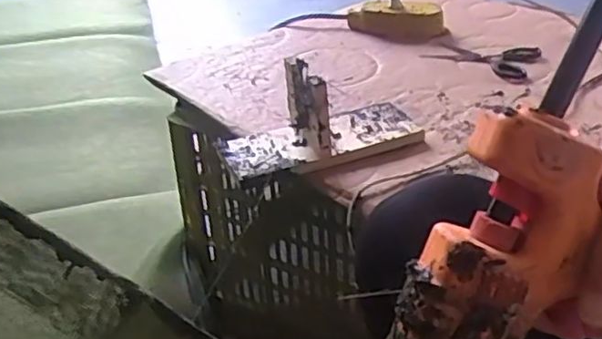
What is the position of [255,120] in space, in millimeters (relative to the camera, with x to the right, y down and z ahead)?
(-50, -54, 741)

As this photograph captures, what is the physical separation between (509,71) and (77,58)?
119.4 centimetres

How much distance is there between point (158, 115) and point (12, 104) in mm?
343

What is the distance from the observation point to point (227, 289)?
0.945 metres

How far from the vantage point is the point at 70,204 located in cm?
112.8

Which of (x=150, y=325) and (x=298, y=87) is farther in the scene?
(x=298, y=87)

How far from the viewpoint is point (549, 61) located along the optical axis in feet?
2.667

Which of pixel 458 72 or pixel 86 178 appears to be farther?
pixel 86 178

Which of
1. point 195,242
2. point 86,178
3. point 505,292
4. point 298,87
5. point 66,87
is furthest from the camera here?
point 66,87

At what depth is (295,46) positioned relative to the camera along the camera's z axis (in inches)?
35.71

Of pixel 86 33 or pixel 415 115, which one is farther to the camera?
pixel 86 33

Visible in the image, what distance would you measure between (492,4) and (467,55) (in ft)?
0.699

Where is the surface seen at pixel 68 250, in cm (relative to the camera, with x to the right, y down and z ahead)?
(-11.5, 4.0, 33.9)

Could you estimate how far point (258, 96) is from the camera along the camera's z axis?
0.787m

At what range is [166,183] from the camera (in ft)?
3.804

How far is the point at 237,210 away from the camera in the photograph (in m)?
0.827

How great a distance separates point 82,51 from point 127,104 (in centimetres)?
37.1

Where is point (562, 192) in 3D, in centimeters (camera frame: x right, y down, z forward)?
(10.2, 0.9, 24.7)

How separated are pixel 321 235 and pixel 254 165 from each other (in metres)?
0.182

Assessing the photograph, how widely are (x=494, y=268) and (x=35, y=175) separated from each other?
1094mm

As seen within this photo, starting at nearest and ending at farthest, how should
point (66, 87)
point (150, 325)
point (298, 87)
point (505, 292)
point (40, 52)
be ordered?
point (505, 292)
point (150, 325)
point (298, 87)
point (66, 87)
point (40, 52)

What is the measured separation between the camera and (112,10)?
6.392ft

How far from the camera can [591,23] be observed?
24.9cm
